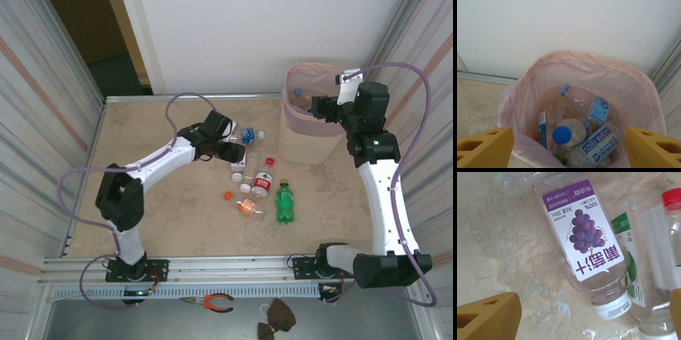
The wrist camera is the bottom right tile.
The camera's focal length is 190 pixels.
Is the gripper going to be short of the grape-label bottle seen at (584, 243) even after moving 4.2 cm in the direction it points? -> yes
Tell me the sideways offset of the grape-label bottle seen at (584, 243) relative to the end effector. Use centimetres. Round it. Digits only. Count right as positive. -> -1
